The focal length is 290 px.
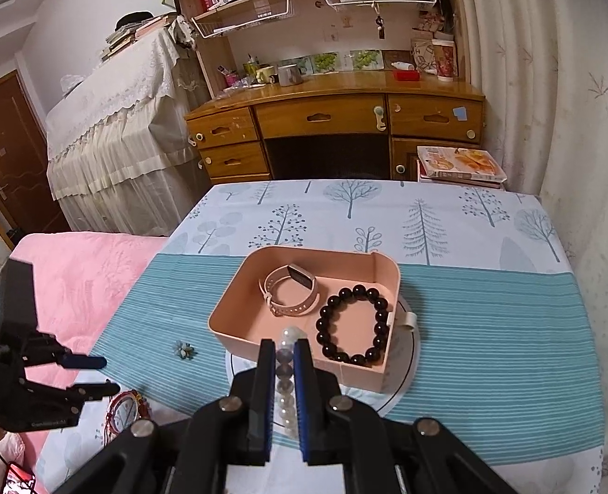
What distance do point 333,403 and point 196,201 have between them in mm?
1428

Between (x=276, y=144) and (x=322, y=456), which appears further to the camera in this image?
(x=276, y=144)

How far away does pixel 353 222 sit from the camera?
41.6 cm

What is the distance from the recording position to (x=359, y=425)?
61mm

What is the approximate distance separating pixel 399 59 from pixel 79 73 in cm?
197.2

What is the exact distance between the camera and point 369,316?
0.289m

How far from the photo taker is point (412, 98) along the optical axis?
0.807 metres

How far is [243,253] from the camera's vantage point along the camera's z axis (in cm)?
41.1

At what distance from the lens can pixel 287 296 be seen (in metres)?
0.332

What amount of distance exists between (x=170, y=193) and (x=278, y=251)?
114.7cm

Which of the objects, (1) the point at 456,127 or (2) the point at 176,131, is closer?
(1) the point at 456,127

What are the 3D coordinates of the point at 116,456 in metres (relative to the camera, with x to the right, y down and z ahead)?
(-0.043, 0.047, 0.041)

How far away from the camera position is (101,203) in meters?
1.456

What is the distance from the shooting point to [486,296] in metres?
0.279

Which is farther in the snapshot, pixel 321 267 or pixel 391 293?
pixel 321 267

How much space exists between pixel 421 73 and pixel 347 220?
3.438 ft

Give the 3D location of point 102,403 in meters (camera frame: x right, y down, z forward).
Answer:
(-0.251, 0.192, 0.250)
